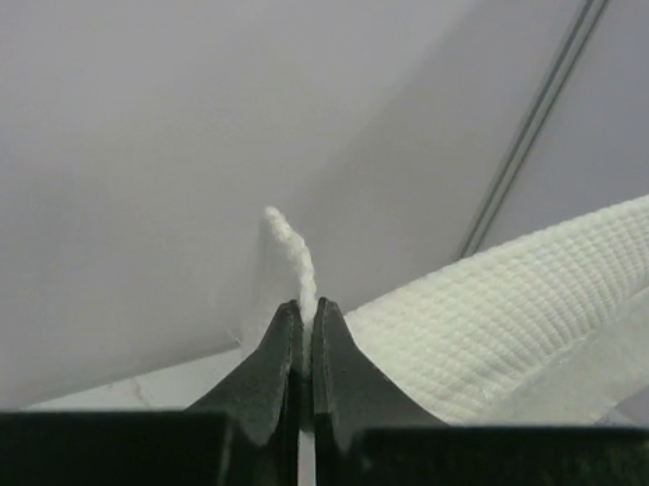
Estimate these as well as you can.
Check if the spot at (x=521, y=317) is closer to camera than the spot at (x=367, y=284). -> Yes.
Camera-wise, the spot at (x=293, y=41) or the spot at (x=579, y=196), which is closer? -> spot at (x=293, y=41)
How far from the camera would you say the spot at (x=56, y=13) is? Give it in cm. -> 47.9
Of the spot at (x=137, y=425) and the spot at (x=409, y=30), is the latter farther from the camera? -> Yes.
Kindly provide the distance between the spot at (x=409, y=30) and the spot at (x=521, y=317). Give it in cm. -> 58.2
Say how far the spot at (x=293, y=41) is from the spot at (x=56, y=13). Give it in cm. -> 25.1
